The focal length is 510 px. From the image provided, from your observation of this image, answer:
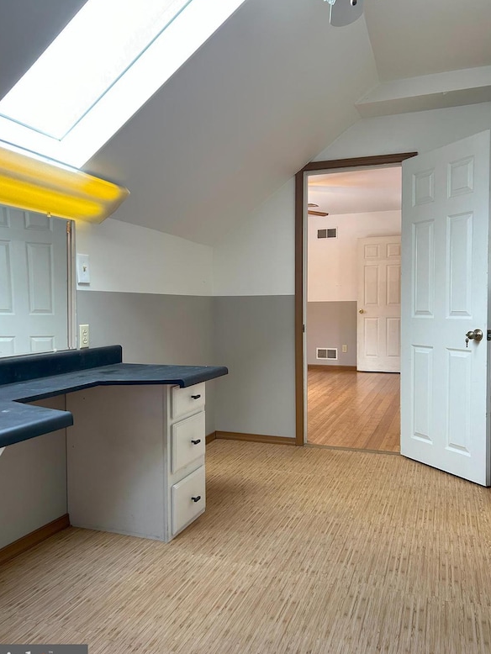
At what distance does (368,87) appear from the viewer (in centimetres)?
342

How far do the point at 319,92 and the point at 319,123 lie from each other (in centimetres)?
37

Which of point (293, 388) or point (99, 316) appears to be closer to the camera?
point (99, 316)

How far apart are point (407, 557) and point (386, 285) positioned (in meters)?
6.07

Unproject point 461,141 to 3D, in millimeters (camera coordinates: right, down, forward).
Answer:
(1323, -1133, 3151)

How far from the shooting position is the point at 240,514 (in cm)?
268

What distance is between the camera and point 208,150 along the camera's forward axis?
9.46 ft

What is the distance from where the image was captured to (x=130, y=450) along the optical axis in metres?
2.41

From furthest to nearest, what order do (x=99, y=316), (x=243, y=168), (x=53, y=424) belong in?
1. (x=243, y=168)
2. (x=99, y=316)
3. (x=53, y=424)

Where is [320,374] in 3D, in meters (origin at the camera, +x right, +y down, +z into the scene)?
(1.15, 0.72, 7.86)

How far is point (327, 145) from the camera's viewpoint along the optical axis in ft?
12.5

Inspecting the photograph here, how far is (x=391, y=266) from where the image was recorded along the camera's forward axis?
7841 millimetres

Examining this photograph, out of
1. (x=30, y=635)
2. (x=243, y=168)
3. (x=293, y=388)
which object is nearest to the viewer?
(x=30, y=635)

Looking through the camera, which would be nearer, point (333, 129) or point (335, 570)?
point (335, 570)

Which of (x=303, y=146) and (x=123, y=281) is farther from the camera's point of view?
(x=303, y=146)

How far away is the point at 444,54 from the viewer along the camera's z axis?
121 inches

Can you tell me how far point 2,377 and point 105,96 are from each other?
1.29m

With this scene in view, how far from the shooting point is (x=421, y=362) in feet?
11.4

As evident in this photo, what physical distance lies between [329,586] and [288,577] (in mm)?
166

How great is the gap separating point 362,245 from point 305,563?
21.0 ft

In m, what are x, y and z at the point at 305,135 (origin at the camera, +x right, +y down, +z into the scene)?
(0.41, -1.29, 3.48)

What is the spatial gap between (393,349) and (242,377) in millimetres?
4353

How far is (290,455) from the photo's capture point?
3726 mm
